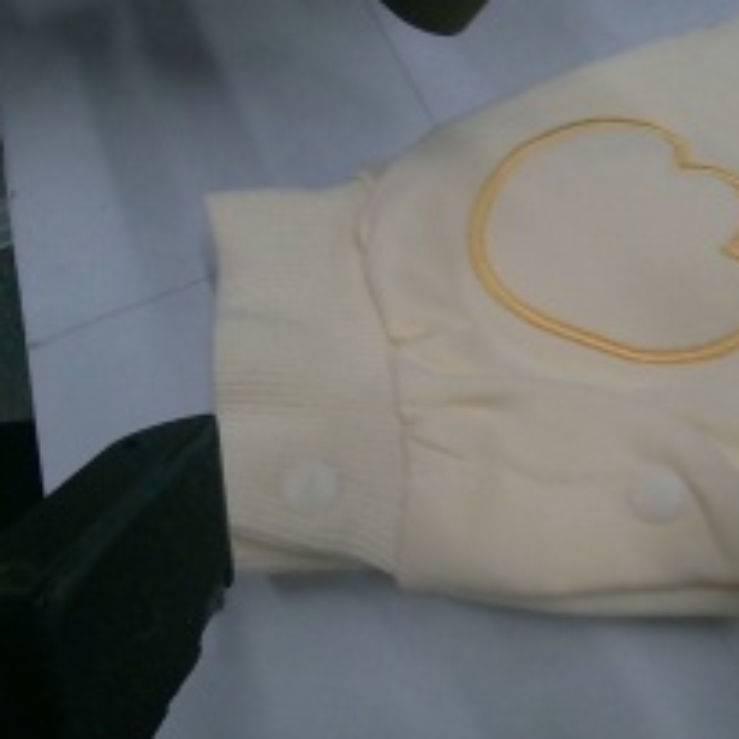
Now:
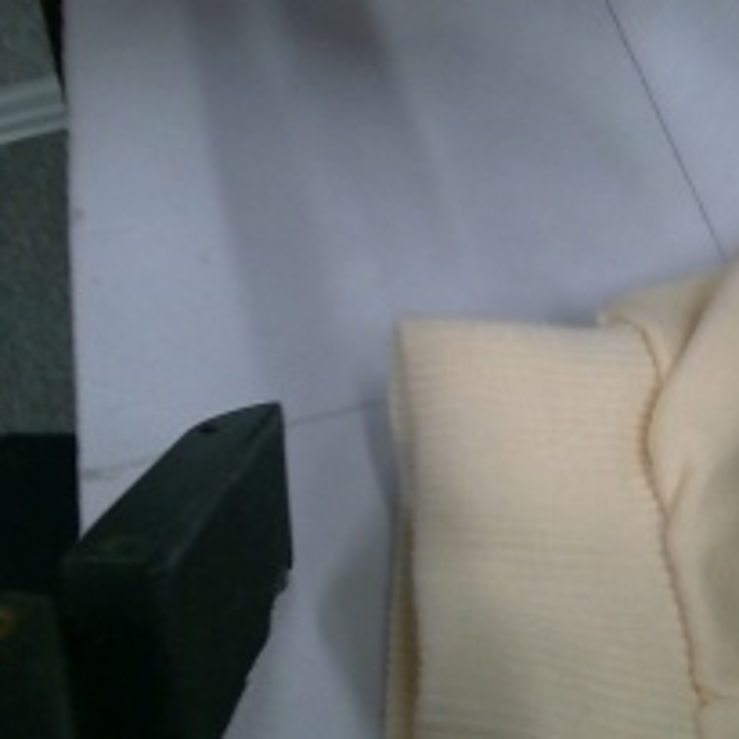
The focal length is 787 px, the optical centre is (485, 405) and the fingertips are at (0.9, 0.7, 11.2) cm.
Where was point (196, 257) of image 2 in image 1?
[98, 207]
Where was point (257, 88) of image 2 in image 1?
[130, 96]
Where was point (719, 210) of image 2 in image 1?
[441, 118]
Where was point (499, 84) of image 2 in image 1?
[294, 71]
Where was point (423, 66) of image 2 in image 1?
[243, 68]
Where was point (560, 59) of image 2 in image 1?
[334, 50]
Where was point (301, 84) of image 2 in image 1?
[158, 91]
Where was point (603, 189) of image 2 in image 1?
[364, 119]
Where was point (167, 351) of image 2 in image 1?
[80, 266]
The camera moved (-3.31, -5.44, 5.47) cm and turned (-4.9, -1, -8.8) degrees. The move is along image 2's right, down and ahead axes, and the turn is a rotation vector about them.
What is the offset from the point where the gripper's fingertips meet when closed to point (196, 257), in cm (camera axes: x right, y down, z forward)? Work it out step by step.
Match in image 1: (98, 207)
Lens distortion: small
Without the rotation = (98, 207) rotated by (4.9, 1, 8.8) degrees = (145, 78)
Disparity in y = 78 - 257 = -179 px
Pixels from centre = 78 - 405 = -327 px
Depth = (focal length * move down - pixels from centre * move ahead) / disparity = (787 * (-5.44) - (-327) * 5.47) / (-179) = (-4281.28 - (-1788.69)) / (-179) = -2492.59 / (-179) = 13.9 cm
Right of the camera = (x - centre x) * depth / focal length = (196 - 485) * 13.9 / 787 = -5.1 cm
Down from the camera = (y - centre y) * depth / focal length = (257 - 405) * 13.9 / 787 = -2.6 cm
Offset = (right, down, depth) - fingertips = (-5.1, -2.6, 13.9) - (0.9, 0.7, 11.2) = (-6.0, -3.3, 2.7) cm
Would closing now pinch that exact spot? no
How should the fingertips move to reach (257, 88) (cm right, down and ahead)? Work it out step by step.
Match in image 1: (130, 96)
Lens distortion: small
Without the rotation = (130, 96) rotated by (4.9, 1, 8.8) degrees = (190, -34)
Disparity in y = -34 - 88 = -122 px
Pixels from centre = -34 - 405 = -439 px
Depth = (focal length * move down - pixels from centre * move ahead) / disparity = (787 * (-5.44) - (-439) * 5.47) / (-122) = (-4281.28 - (-2401.33)) / (-122) = -1879.95 / (-122) = 15.4 cm
Right of the camera = (x - centre x) * depth / focal length = (257 - 485) * 15.4 / 787 = -4.5 cm
Down from the camera = (y - centre y) * depth / focal length = (88 - 405) * 15.4 / 787 = -6.2 cm
Offset = (right, down, depth) - fingertips = (-4.5, -6.2, 15.4) - (0.9, 0.7, 11.2) = (-5.4, -6.9, 4.2) cm
Would closing now pinch that exact spot? no
